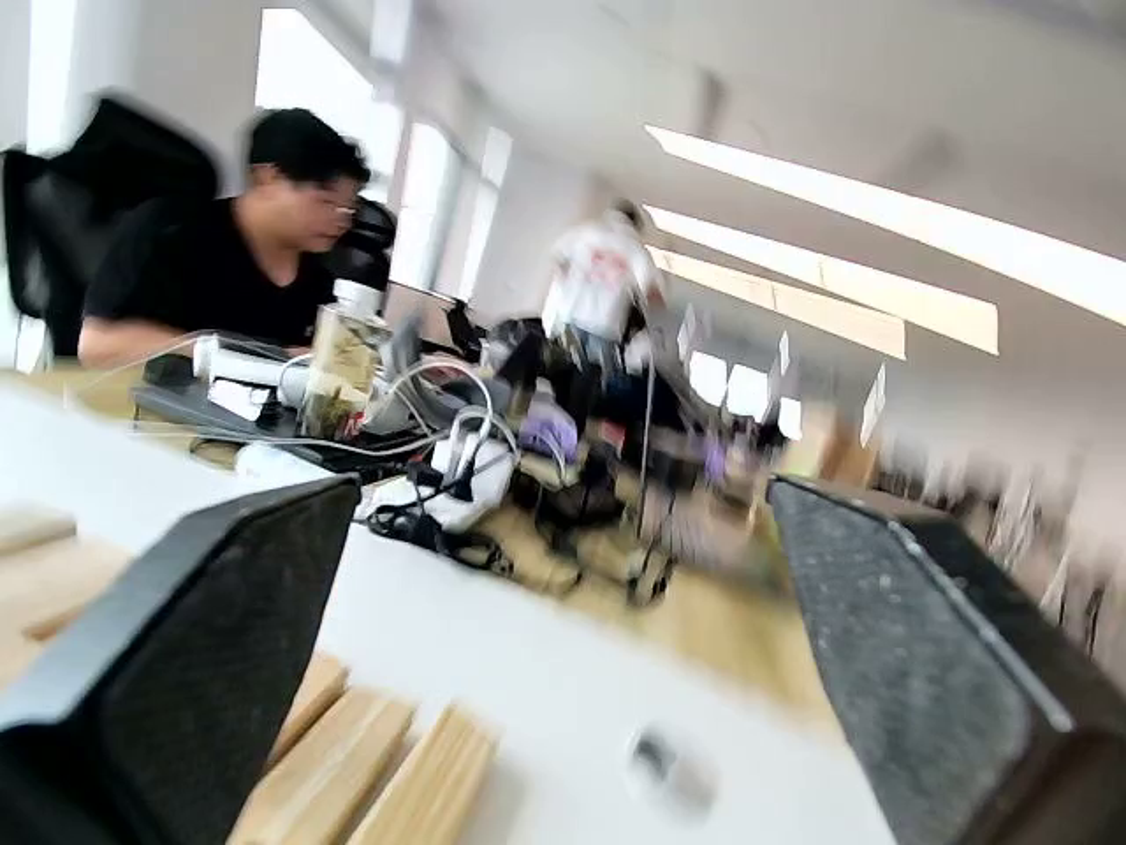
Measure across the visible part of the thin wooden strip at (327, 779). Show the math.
Physical size ≈ 3.6 cm
Opposite edges: (291, 754), (361, 804)
Size in the image = √((361 − 291)² + (804 − 754)²) = 86 px
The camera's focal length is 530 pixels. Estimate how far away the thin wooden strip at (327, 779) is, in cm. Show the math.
Depth = focal length × physical size / size in the image = 530 × 3.6 / 86 = 22.2 cm
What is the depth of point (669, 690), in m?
0.40
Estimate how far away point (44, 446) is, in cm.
42.1
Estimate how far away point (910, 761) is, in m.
0.06
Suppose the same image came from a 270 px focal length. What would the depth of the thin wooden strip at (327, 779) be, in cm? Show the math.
Depth = focal length × physical size / size in the image = 270 × 3.6 / 86 = 11.3 cm
